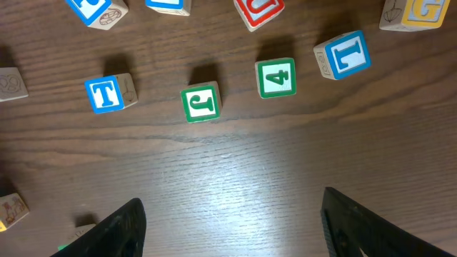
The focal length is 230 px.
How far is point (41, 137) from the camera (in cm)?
25.2
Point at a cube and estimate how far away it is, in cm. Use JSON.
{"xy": [111, 93], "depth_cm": 20.2}
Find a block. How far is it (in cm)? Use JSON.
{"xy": [341, 53], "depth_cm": 18.2}
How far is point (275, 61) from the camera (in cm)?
18.7
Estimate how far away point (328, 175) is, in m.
0.247
